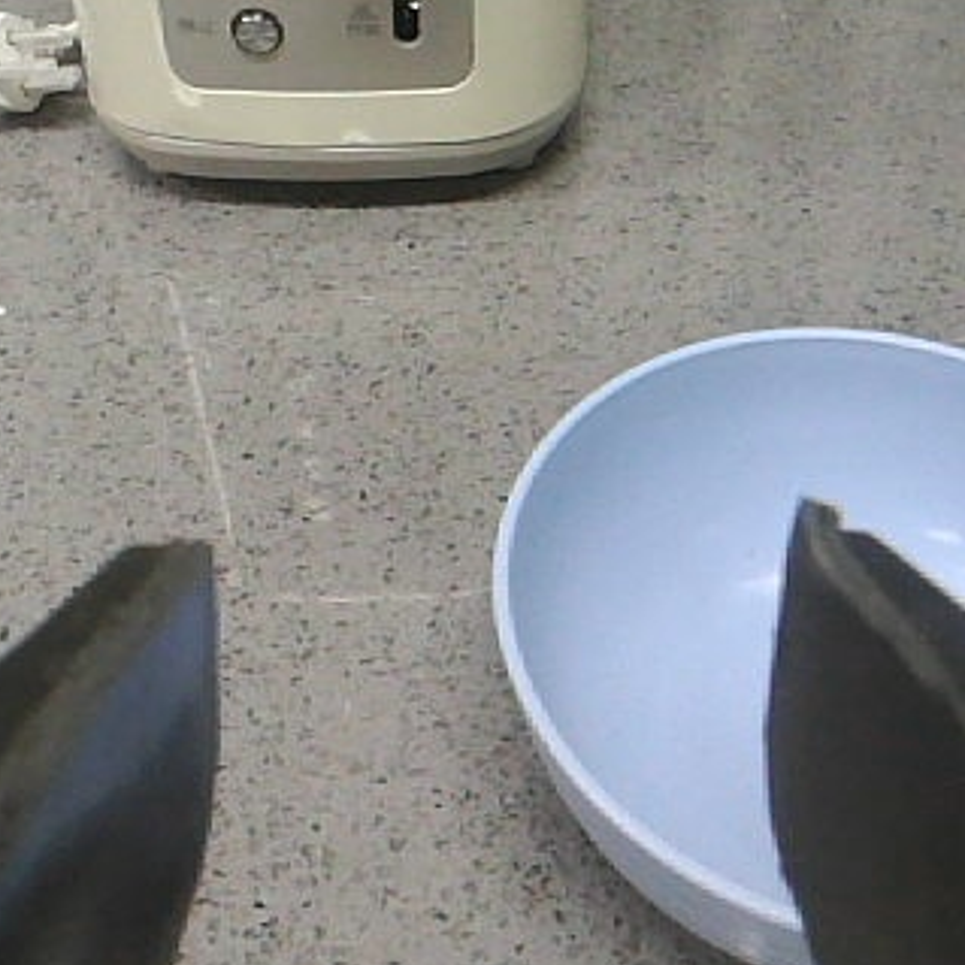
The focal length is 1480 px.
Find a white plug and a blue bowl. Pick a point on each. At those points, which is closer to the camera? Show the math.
White plug: pixel (4, 65), depth ≈ 46.1 cm
Blue bowl: pixel (648, 518), depth ≈ 30.8 cm
Depths: 30.8 < 46.1
Answer: blue bowl
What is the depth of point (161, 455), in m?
0.36
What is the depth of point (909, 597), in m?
0.10
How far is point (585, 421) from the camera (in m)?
0.29
